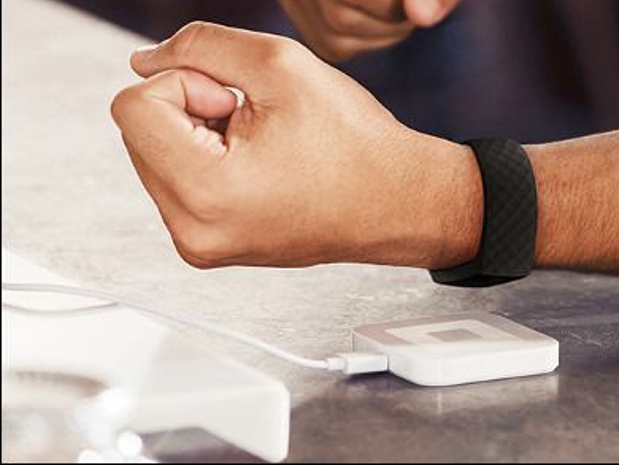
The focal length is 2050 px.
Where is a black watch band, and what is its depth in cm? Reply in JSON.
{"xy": [500, 218], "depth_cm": 85.2}
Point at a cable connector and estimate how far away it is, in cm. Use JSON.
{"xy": [357, 362], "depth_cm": 81.3}
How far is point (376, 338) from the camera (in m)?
0.833
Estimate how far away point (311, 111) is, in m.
0.821
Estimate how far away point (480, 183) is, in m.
0.857
